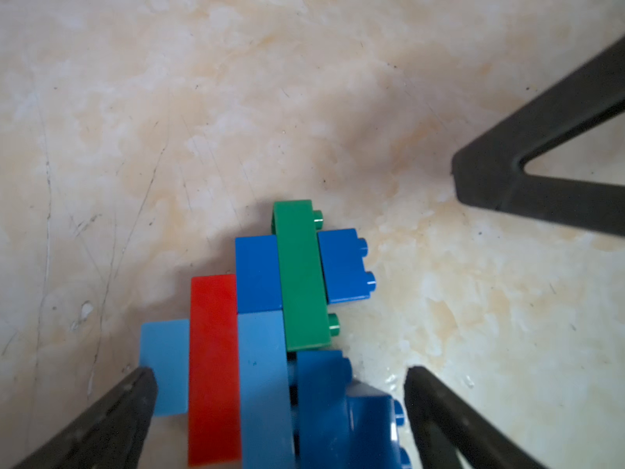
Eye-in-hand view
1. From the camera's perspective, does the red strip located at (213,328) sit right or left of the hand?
left
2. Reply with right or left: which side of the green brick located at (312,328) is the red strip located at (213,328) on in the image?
left
